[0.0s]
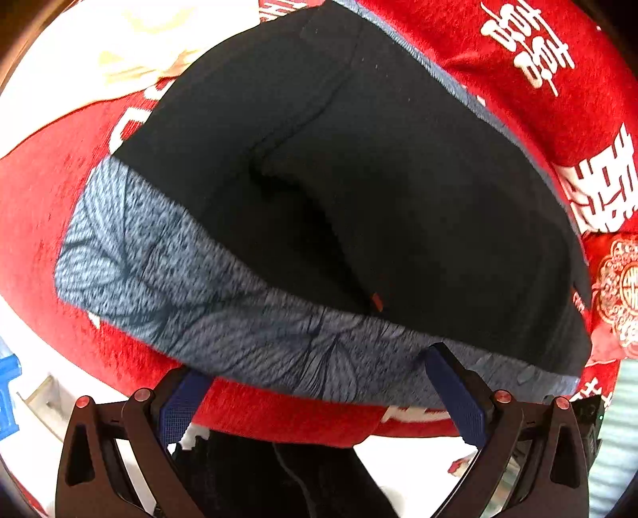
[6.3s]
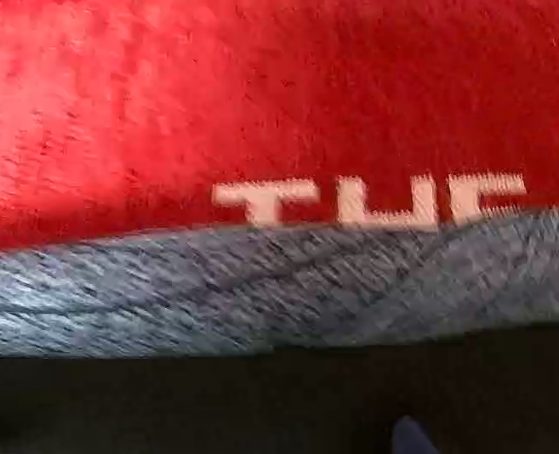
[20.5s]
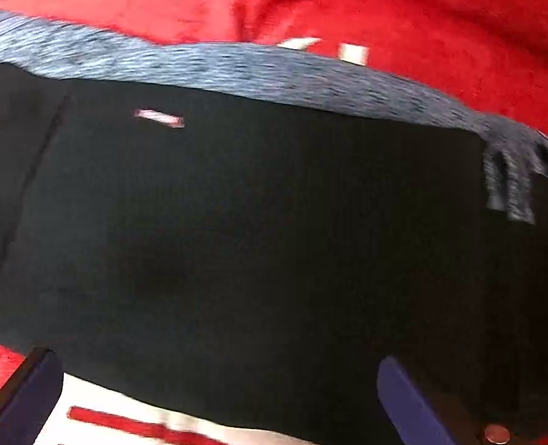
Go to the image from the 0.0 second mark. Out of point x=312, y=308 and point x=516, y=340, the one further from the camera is point x=516, y=340.
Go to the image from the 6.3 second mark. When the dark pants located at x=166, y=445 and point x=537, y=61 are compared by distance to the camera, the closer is the dark pants located at x=166, y=445.
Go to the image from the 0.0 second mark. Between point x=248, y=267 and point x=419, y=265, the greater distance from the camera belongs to point x=419, y=265.
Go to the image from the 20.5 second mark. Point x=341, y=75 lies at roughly 20 cm from the camera.
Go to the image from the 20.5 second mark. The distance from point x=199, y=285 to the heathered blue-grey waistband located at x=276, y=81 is 11 cm.
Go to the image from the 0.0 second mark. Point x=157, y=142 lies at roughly 9 cm from the camera.
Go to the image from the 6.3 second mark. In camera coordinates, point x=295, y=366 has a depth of 13 cm.
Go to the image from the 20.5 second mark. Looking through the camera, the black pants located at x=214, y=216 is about 18 cm away.
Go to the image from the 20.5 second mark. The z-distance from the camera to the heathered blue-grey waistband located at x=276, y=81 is 19 cm.
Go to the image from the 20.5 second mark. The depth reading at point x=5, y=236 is 16 cm.
